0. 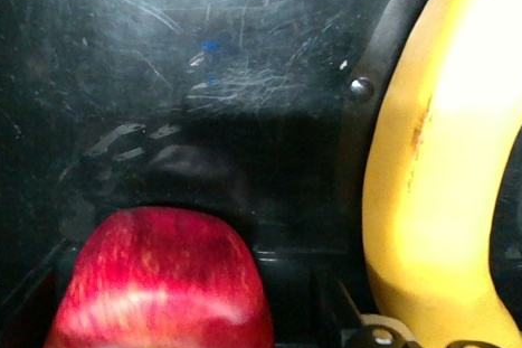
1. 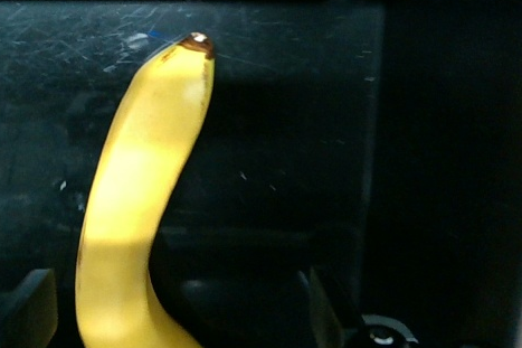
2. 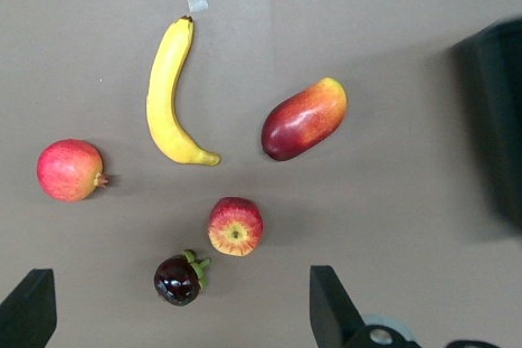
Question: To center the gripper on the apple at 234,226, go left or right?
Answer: right

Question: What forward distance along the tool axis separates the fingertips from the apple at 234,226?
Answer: 0.344 metres more.

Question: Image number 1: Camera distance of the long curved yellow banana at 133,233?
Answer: It's roughly 0.190 metres from the lens.

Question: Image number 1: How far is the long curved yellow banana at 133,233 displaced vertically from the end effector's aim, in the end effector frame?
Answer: 0.007 metres up relative to the gripper axis.

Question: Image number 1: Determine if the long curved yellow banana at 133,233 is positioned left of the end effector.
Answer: Yep

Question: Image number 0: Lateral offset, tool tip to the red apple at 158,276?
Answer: For the red apple at 158,276: 0.004 metres left.

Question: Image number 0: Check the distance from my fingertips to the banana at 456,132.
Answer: Roughly 0.107 metres.

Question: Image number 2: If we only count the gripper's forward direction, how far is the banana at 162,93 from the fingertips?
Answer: 0.373 metres or so.

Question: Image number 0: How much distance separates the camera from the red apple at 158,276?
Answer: 0.117 metres.

